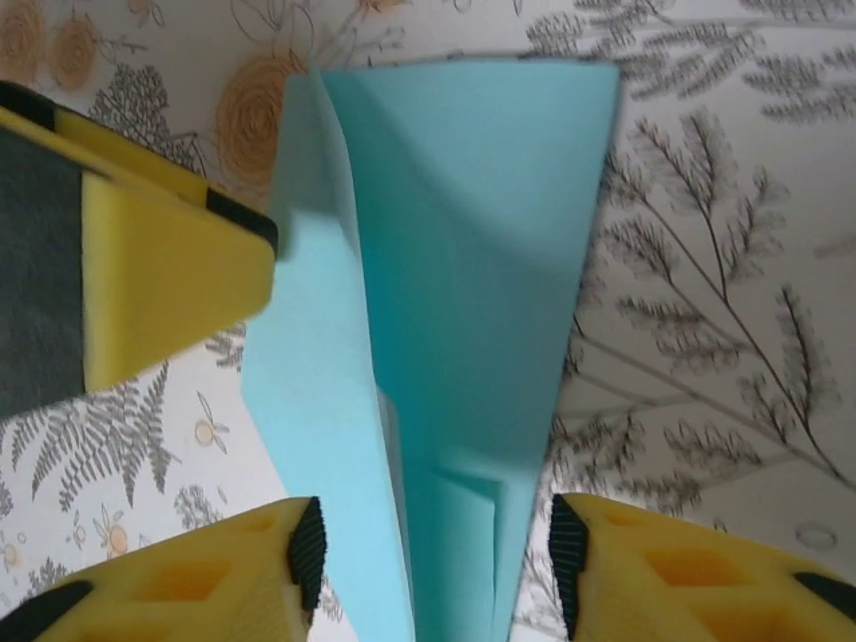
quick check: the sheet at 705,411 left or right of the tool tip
Looks like right.
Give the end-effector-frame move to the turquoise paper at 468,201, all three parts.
9 millimetres to the right, 43 millimetres up and 62 millimetres forward, relative to the hand.
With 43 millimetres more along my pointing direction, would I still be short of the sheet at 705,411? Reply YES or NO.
NO.
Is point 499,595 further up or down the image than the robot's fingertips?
Point 499,595 is further down in the image.
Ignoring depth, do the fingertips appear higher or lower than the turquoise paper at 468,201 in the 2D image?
In the 2D image, the fingertips appear lower than the turquoise paper at 468,201.
